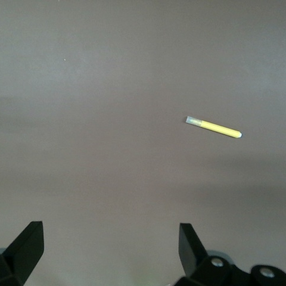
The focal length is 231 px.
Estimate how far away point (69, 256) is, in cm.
66.0
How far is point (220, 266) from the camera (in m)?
0.101
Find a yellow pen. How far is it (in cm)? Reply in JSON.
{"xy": [214, 127], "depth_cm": 54.3}
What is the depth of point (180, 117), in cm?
55.4
